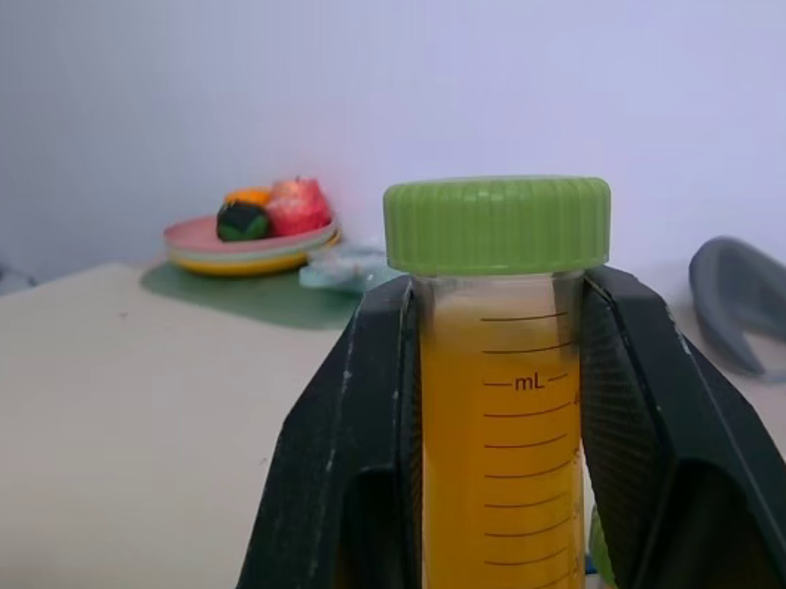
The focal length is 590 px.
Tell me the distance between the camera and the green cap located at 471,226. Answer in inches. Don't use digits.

three inches

